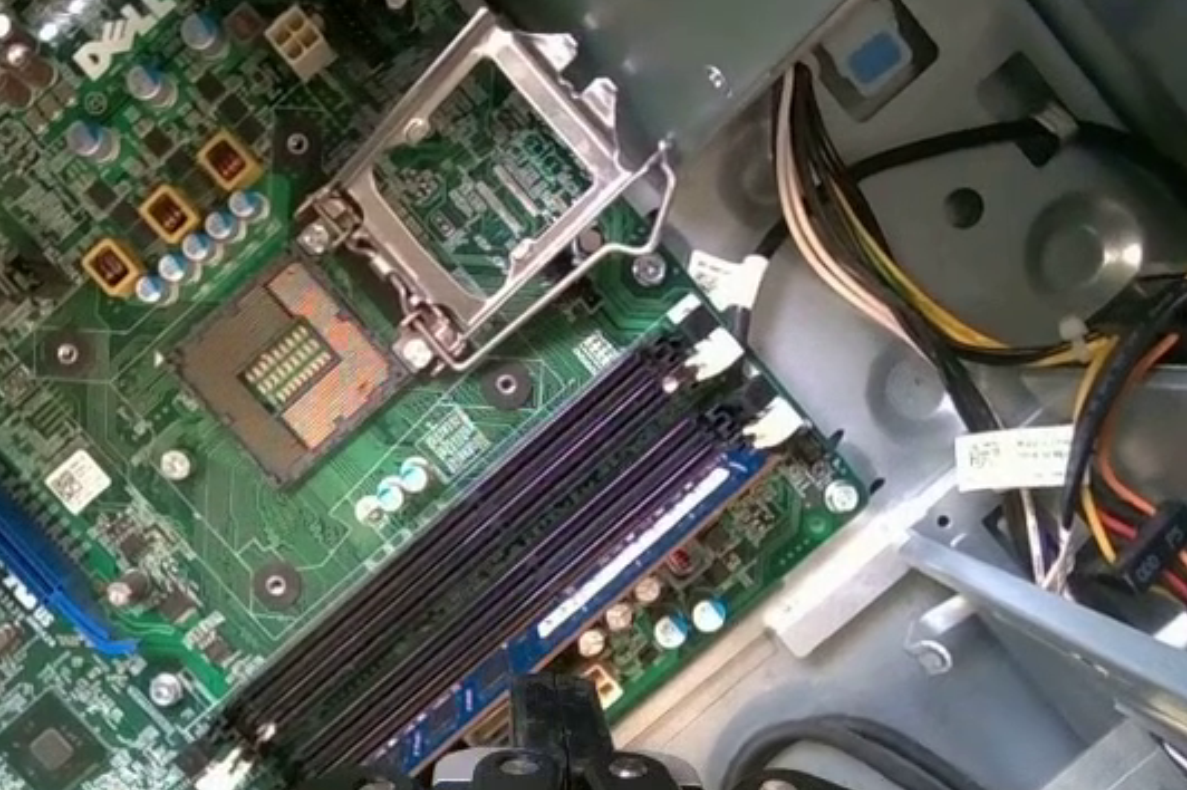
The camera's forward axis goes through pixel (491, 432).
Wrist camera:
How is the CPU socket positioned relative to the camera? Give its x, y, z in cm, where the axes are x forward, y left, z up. (21.2, 4.7, 1.6)
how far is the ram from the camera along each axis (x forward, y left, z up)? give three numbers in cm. (18.6, -3.0, -2.7)
